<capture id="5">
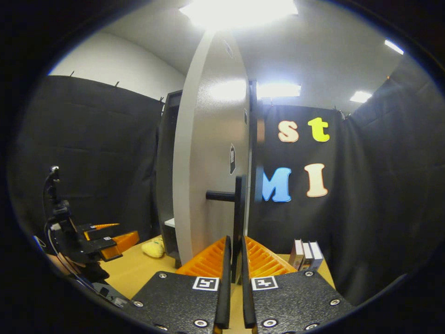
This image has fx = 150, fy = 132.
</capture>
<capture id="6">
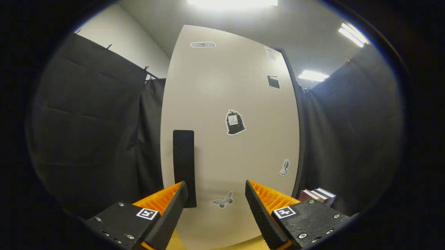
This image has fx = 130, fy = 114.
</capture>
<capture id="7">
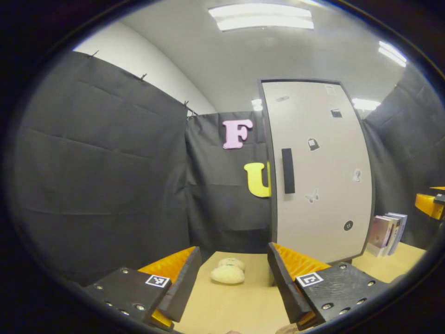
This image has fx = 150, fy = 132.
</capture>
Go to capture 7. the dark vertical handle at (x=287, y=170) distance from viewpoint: 41 cm
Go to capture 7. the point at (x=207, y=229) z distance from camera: 111 cm
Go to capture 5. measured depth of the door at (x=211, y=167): 15 cm
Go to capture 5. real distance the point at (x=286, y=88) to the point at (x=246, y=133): 302 cm
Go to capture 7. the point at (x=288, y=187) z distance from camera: 40 cm
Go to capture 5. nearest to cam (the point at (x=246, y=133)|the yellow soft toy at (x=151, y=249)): the point at (x=246, y=133)
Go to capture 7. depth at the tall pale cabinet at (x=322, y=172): 40 cm
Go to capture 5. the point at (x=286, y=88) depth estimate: 249 cm
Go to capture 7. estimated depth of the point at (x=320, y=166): 41 cm
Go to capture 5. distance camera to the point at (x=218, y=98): 16 cm
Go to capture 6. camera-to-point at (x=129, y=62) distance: 90 cm
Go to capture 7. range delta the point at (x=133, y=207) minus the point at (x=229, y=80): -177 cm
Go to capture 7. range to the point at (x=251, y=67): 209 cm
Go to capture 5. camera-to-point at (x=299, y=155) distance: 114 cm
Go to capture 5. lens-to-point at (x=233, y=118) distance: 24 cm
